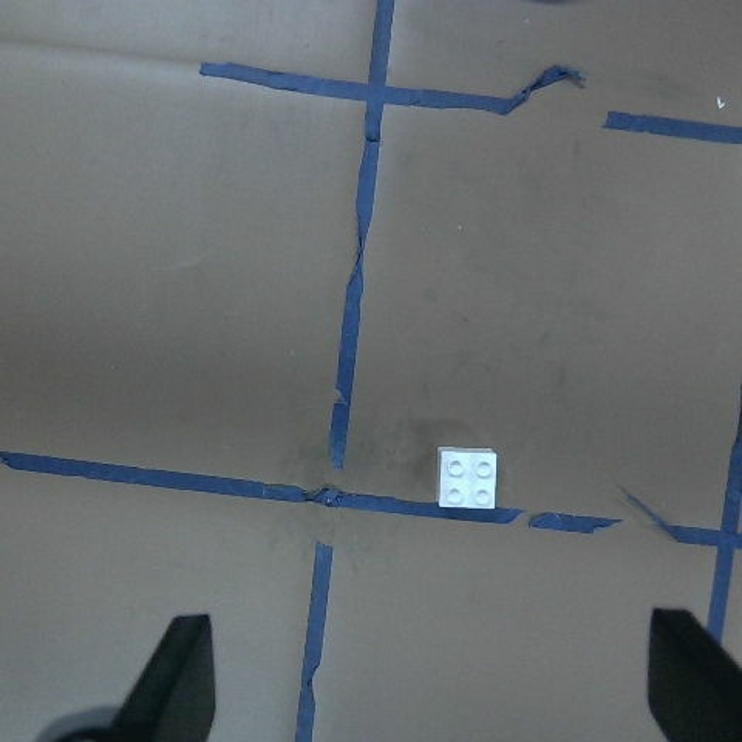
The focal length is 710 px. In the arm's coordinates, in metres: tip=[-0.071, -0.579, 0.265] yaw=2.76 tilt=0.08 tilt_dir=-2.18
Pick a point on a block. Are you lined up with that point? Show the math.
Block: pixel (469, 470)
Spot straight below the gripper: (388, 463)
Offset right in the picture: about 0.046 m
Offset up in the picture: about -0.001 m
Picture right, in the arm's axes = (cos(yaw), sin(yaw)) = (cos(2.76), sin(2.76)) = (-0.928, 0.372)
Picture up, in the arm's axes = (-sin(yaw), cos(yaw)) = (-0.372, -0.928)
Move = offset right * picture right + offset up * picture up = 0.046 * (-0.928, 0.372) + (-0.001) * (-0.372, -0.928) = (-0.042, 0.018) m
Target = tip + move = (-0.071, -0.579) + (-0.042, 0.018) = (-0.113, -0.561) m
Distance to move = sqrt((-0.042)^2 + 0.018^2) = 0.046 m
Lined up (within 0.02 m)? 0.046 >= 0.02, so no
